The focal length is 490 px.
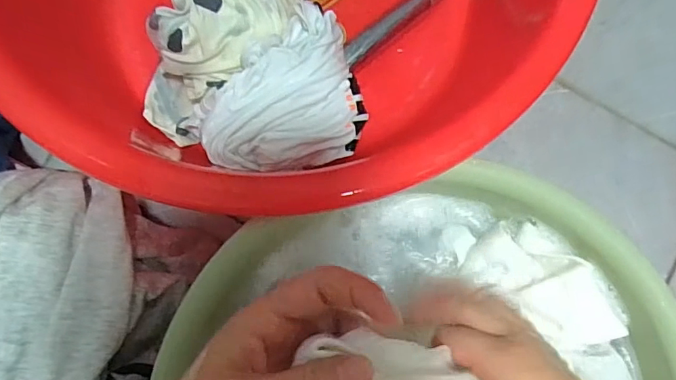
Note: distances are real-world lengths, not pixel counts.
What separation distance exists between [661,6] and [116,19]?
572 mm

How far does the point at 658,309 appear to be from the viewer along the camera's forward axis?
352 mm

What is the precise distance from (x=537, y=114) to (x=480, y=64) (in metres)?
0.081

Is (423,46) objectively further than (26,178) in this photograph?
Yes

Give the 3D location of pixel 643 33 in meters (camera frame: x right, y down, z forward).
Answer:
(0.329, -0.168, 0.530)

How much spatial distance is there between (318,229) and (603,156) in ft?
1.065

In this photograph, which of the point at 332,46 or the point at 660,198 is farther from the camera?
the point at 660,198

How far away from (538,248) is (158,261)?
307 millimetres

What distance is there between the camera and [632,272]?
0.356 m

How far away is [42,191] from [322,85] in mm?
231

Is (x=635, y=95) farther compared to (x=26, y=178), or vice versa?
(x=635, y=95)

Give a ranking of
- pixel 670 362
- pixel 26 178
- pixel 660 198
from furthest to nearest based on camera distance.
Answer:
1. pixel 660 198
2. pixel 26 178
3. pixel 670 362

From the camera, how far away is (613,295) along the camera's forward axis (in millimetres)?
373

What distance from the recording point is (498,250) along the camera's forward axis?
1.235 feet

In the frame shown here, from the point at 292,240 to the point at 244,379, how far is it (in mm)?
171

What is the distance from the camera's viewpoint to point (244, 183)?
33.6 cm

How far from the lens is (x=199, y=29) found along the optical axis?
39.8 cm

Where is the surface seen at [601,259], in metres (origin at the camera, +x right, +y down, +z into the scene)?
(0.197, 0.052, 0.364)

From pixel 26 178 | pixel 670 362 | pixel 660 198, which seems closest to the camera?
pixel 670 362

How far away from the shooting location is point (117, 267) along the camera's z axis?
36.8 cm

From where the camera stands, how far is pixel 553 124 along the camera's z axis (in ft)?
1.679

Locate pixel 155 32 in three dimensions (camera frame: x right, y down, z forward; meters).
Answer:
(-0.153, -0.132, 0.418)

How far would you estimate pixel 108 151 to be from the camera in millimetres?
328
